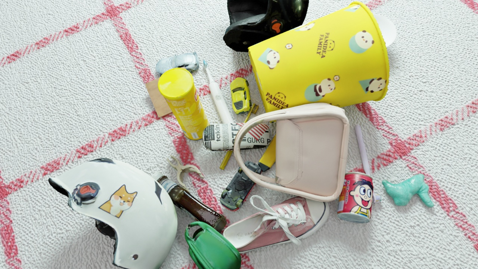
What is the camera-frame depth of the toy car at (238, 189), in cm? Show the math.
Opposite edges: (254, 163), (226, 208)
Actual size across the line of sight ≈ 11.9 cm
Apparent size = √((254 - 226)² + (208 - 163)²) = 53 px
Focal length ≈ 340 px
Depth = focal length · actual size / apparent size = 340 · 11.9 / 53 = 76.3 cm
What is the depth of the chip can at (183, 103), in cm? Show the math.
Opposite edges: (171, 68), (196, 140)
Actual size across the line of sight ≈ 17.0 cm
Apparent size = √((196 - 171)² + (140 - 68)²) = 76 px
Depth = focal length · actual size / apparent size = 340 · 17.0 / 76 = 76.1 cm
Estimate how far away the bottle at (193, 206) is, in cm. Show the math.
Opposite edges: (152, 176), (224, 228)
Actual size across the line of sight ≈ 19.3 cm
Apparent size = √((224 - 152)² + (228 - 176)²) = 89 px
Depth = focal length · actual size / apparent size = 340 · 19.3 / 89 = 73.7 cm
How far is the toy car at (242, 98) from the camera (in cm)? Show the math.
Opposite edges: (237, 77), (243, 113)
Actual size across the line of sight ≈ 9.2 cm
Apparent size = √((243 - 237)² + (113 - 77)²) = 36 px
Depth = focal length · actual size / apparent size = 340 · 9.2 / 36 = 86.9 cm
